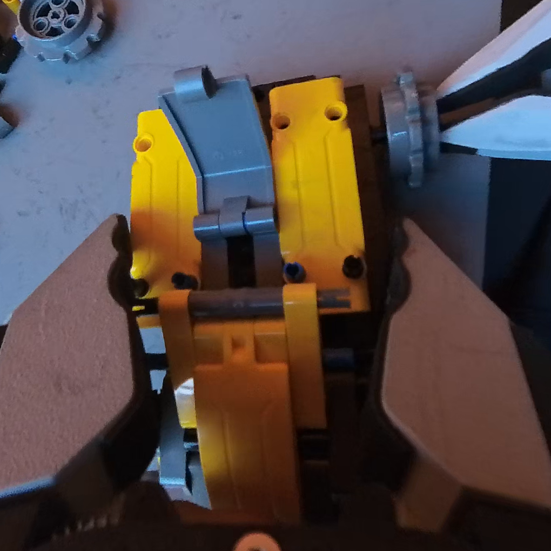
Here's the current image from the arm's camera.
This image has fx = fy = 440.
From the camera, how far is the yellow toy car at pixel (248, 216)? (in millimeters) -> 122 millimeters
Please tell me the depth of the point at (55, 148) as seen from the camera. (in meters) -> 0.179 meters
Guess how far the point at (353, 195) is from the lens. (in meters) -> 0.124 meters
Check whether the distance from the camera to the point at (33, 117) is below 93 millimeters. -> no
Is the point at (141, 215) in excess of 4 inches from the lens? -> yes
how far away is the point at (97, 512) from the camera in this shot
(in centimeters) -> 7.0 centimeters
